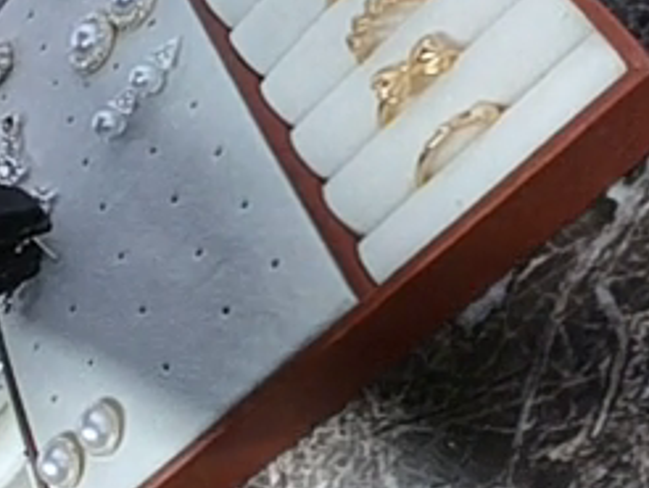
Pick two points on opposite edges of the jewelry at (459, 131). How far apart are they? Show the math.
Real span ≈ 1.7 cm
Edge pixels: (414, 172), (490, 104)
Span in pixels = sqrt((490 - 414)^2 + (172 - 104)^2) = 102 px
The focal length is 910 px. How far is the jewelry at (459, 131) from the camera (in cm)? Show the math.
Distance from the camera = focal length * real span / span in pixels = 910 * 1.7 / 102 = 15.2 cm
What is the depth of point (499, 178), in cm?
14.3
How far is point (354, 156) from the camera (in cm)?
16.0
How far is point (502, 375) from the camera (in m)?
0.157
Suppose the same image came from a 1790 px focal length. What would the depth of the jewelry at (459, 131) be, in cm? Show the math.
Distance from the camera = focal length * real span / span in pixels = 1790 * 1.7 / 102 = 29.8 cm
